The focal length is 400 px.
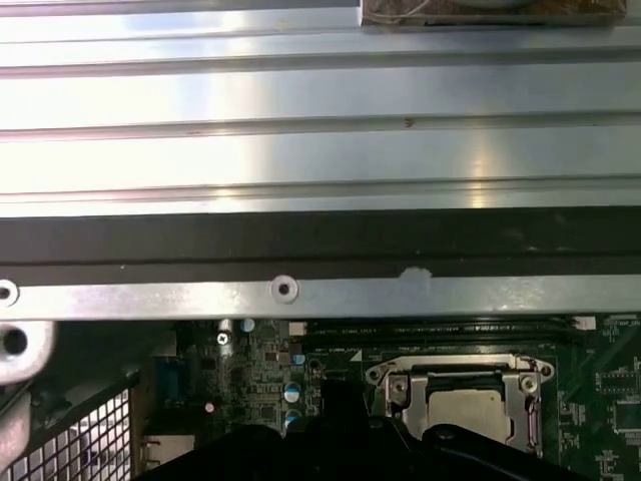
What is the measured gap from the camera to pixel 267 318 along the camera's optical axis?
0.231ft

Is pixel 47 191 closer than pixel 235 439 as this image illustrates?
No

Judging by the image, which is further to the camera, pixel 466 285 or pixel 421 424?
pixel 421 424

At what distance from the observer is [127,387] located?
0.587 ft

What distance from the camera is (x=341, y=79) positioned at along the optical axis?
245mm

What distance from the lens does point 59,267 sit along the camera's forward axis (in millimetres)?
70

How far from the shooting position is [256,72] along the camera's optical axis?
0.245m

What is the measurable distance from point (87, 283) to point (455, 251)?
65 millimetres

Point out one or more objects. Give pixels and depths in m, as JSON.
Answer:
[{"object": "cpu cover", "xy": [401, 388], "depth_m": 0.211}]

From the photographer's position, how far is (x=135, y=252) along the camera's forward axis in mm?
69

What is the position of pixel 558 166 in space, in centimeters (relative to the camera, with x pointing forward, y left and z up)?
(24.4, -14.9, 4.9)

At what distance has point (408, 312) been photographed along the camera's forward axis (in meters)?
0.069

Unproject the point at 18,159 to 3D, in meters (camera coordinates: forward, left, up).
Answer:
(0.245, 0.187, 0.053)

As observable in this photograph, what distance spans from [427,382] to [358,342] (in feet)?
0.136

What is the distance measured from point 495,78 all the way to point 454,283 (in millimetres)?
225

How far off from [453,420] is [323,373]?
73mm

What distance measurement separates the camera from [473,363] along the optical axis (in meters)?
0.213

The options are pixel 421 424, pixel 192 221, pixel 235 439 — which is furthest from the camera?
pixel 421 424
